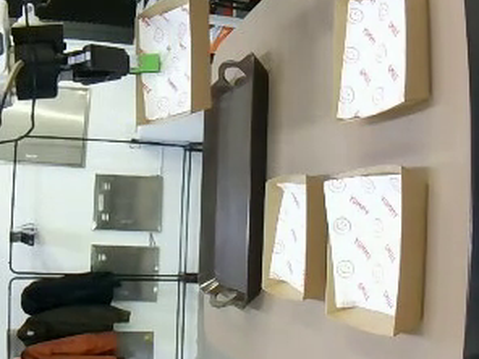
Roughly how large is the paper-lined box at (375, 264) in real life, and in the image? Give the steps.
True size ~ 15.3 cm
Edges: (375, 167), (375, 332)
Apparent size = 332 - 167 = 165 px
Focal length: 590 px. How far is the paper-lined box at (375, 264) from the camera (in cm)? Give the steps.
Depth = focal length * true size / apparent size = 590 * 15.3 / 165 = 54.7 cm
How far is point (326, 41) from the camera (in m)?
0.67
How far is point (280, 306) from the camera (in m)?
0.79
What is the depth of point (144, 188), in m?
4.28
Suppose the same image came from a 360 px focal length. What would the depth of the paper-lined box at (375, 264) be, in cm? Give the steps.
Depth = focal length * true size / apparent size = 360 * 15.3 / 165 = 33.4 cm
